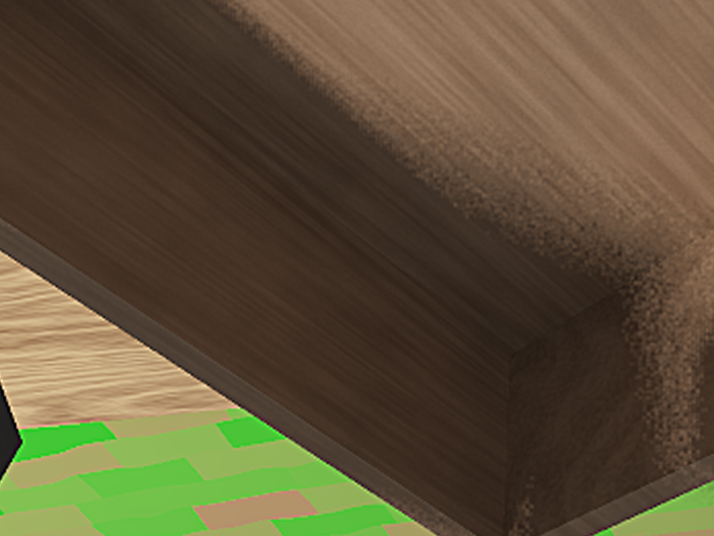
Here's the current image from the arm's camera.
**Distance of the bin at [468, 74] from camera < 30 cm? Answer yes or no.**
Yes.

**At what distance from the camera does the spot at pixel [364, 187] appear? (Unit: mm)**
217 mm.

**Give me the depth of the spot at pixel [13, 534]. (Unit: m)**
0.354 m.

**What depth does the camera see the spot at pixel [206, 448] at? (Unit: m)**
0.300 m.

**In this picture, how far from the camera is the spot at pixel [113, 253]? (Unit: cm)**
16.9 cm.

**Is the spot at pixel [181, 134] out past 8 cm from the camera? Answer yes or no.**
Yes.

